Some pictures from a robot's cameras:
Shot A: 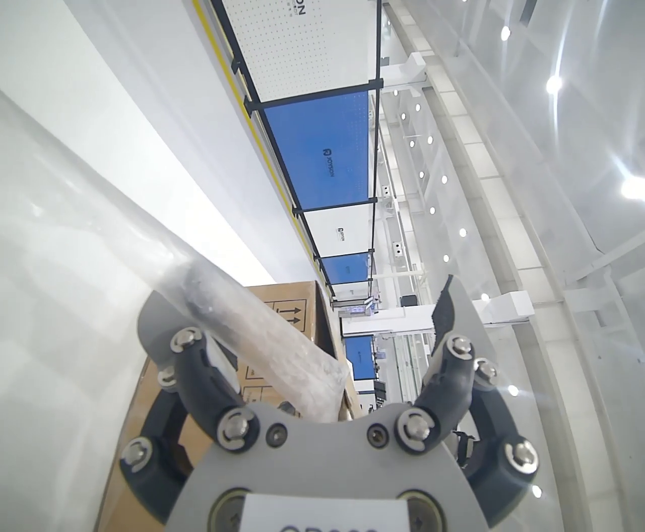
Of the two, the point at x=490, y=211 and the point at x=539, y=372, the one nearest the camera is the point at x=539, y=372.
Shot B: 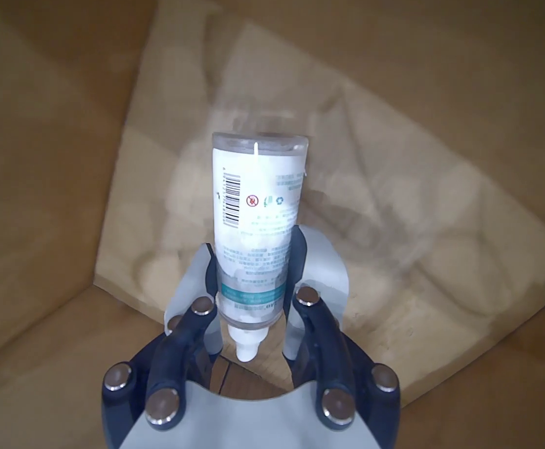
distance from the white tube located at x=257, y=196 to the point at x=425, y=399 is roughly 23 cm
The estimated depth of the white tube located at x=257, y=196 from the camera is 9 cm.
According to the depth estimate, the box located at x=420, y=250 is 15 cm from the camera.
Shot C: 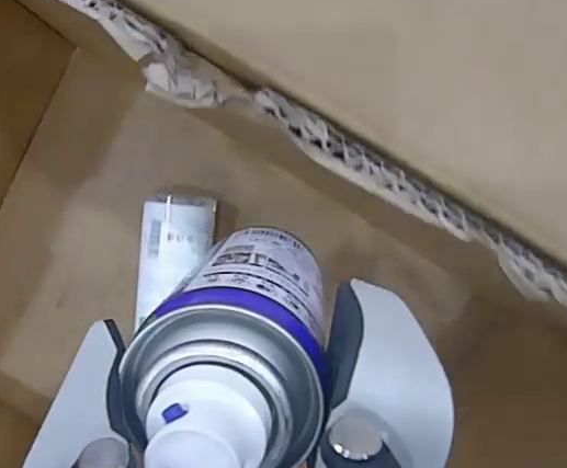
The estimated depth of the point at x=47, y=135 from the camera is 33 cm.
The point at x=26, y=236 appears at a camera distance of 33 cm.
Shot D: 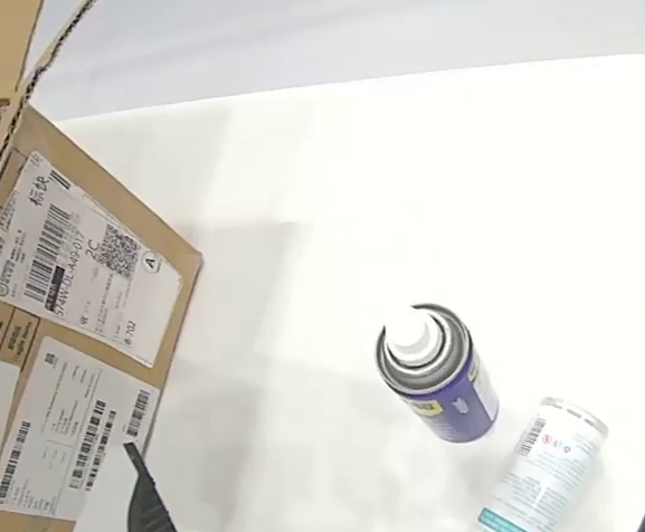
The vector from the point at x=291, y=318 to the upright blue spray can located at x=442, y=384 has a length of 18 cm.
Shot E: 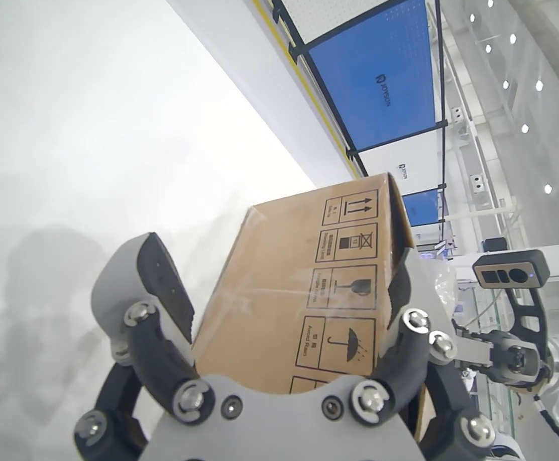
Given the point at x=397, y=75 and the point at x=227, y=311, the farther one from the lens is the point at x=397, y=75.
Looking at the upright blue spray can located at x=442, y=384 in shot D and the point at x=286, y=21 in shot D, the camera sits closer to the upright blue spray can located at x=442, y=384 in shot D.
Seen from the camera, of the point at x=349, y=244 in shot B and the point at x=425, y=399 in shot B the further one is the point at x=425, y=399 in shot B.
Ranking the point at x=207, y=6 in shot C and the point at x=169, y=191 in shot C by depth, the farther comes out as the point at x=169, y=191 in shot C.
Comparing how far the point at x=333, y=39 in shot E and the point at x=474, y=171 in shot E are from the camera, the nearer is the point at x=333, y=39 in shot E.
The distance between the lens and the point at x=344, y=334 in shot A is 808 cm.
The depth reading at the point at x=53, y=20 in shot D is 222 cm.
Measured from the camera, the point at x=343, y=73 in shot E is 222 cm away.
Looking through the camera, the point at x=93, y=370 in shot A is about 17 cm away.
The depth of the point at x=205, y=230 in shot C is 29 cm.
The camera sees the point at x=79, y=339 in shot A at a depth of 17 cm.
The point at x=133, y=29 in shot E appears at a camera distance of 20 cm.
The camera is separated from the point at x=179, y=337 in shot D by 43 cm.
